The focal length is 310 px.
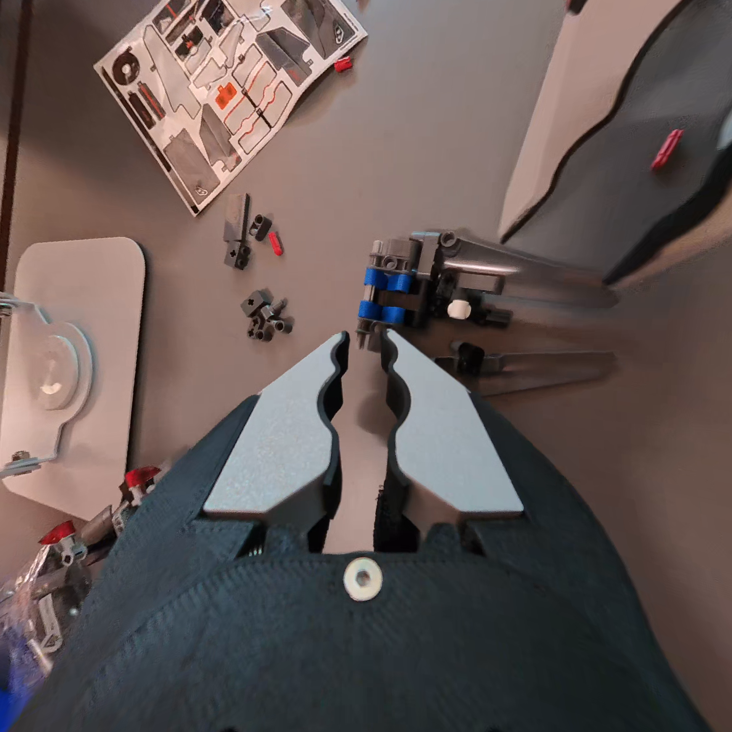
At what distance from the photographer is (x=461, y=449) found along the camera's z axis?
76 mm

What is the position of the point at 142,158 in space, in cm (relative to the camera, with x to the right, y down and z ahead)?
(-17.8, -16.6, 24.5)

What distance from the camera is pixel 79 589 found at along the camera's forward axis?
0.243 meters

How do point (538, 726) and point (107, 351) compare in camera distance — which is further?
point (107, 351)

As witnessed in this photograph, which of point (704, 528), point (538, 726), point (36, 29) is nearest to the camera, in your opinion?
point (538, 726)

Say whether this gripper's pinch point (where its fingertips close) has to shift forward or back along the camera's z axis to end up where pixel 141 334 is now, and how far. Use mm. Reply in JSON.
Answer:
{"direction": "forward", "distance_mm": 87}

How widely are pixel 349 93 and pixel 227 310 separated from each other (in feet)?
0.512

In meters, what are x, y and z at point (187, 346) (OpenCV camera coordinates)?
(-0.130, -0.014, 0.223)

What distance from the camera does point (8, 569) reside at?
0.283m

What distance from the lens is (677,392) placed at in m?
0.132

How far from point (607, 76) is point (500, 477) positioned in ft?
0.360

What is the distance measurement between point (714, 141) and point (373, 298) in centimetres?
15.9

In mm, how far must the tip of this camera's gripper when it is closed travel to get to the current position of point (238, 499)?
101

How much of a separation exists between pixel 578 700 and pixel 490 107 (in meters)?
0.219

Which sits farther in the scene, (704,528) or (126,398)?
(126,398)

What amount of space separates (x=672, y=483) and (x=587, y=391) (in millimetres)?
49

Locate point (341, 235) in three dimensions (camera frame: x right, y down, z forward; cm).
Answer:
(-1.5, -8.0, 18.7)

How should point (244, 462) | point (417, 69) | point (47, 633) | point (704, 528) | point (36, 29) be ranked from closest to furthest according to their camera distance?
point (244, 462)
point (704, 528)
point (417, 69)
point (47, 633)
point (36, 29)

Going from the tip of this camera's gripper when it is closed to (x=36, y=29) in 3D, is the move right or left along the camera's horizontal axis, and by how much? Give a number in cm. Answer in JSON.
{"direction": "left", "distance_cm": 32.1}

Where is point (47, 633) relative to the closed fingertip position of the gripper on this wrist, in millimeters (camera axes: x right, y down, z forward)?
(-234, 212, 74)

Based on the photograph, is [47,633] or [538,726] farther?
[47,633]

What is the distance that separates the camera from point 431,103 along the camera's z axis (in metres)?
0.171

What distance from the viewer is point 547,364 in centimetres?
14.8

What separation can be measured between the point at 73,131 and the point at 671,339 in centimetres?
46.4

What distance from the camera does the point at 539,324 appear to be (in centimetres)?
15.0

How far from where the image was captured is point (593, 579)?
2.07 inches

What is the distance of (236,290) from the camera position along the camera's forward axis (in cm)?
21.1
